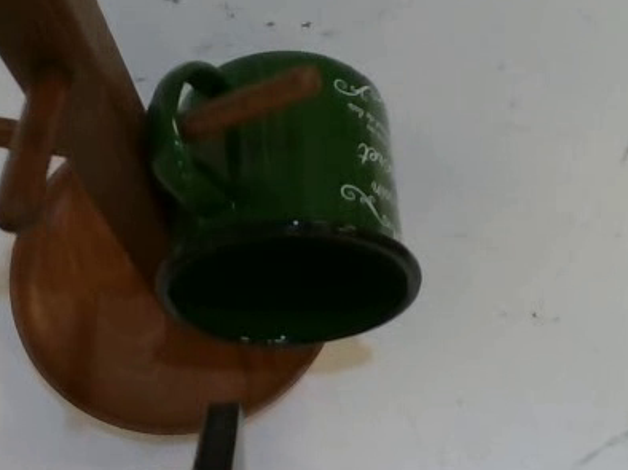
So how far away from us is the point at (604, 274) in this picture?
43.0 cm

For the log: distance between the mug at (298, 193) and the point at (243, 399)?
13.2 cm

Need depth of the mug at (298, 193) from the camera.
30.7 cm

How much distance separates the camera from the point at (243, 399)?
40.6 cm

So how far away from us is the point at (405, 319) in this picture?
42.8 cm

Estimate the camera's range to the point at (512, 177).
45.1 cm

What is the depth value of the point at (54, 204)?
43.8 cm

